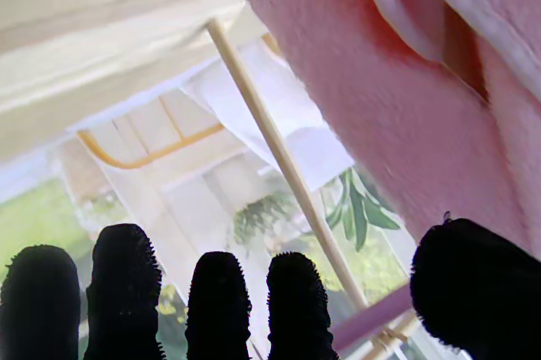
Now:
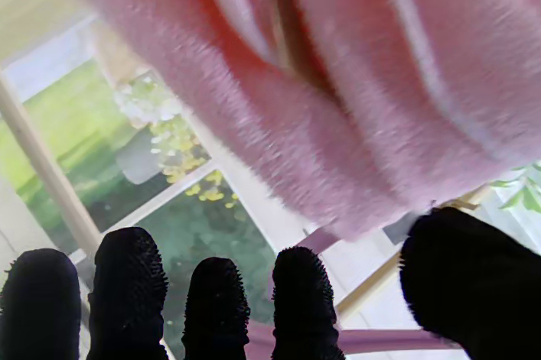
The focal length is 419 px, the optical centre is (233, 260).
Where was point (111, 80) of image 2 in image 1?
[74, 196]
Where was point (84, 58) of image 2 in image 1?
[49, 175]
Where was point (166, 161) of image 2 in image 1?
hidden
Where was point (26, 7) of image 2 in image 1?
out of view
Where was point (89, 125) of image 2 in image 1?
[48, 236]
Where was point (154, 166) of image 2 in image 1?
hidden
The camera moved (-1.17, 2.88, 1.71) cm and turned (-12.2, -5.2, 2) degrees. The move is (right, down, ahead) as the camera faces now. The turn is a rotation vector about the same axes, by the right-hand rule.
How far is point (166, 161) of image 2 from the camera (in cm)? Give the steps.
Match in image 1: hidden, so can't triangulate
Depth by eye ≈ 49.9 cm
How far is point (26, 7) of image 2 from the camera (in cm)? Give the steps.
Match in image 1: out of view, so can't triangulate
Depth by eye ≈ 37.8 cm
